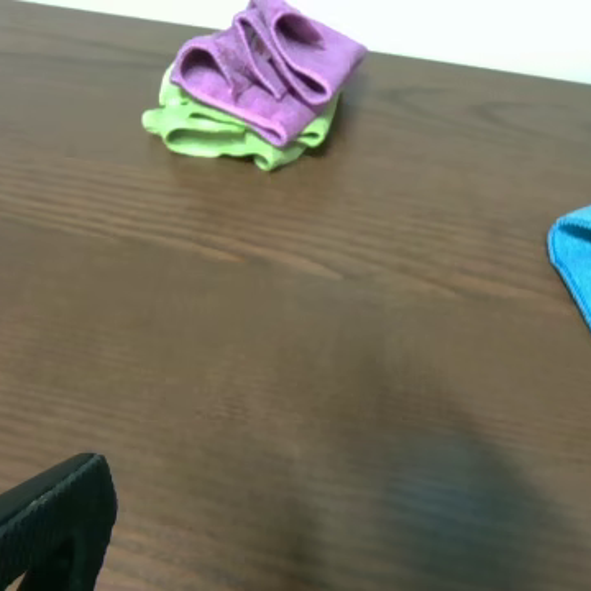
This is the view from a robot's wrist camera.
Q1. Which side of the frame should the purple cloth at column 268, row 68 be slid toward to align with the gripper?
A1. right

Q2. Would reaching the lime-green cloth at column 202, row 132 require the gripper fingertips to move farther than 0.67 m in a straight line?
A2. no

